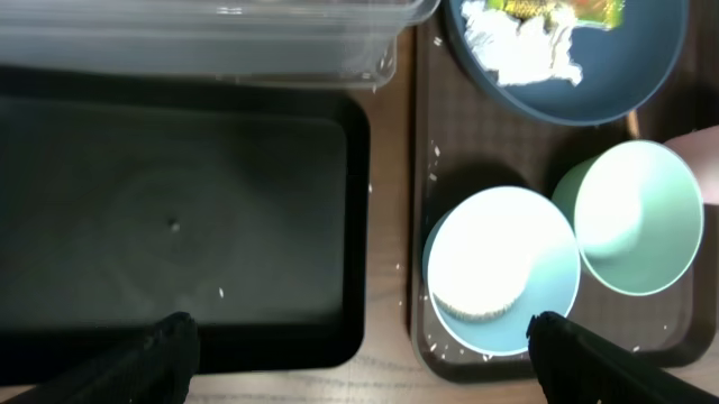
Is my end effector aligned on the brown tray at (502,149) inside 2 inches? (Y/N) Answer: N.
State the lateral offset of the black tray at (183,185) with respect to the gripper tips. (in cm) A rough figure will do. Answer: Left by 13 centimetres.
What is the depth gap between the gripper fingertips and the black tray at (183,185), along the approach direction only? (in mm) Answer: 171 millimetres.
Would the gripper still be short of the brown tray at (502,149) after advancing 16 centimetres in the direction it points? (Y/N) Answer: Y.
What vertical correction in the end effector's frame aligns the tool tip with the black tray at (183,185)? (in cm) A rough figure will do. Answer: Down by 3 centimetres.
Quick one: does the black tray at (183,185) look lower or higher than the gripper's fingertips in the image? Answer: Higher.
